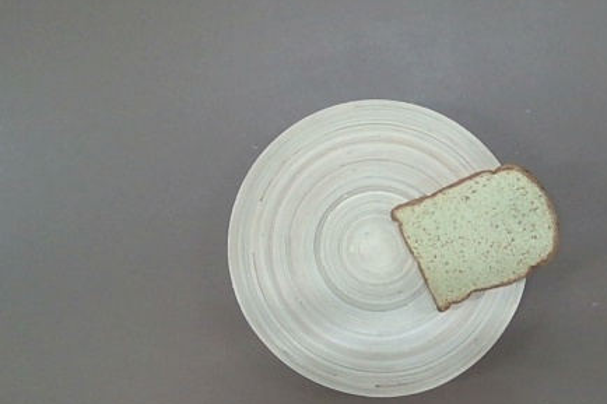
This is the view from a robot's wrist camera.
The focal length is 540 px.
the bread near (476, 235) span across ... 14.2 centimetres
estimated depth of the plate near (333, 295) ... 57.8 centimetres
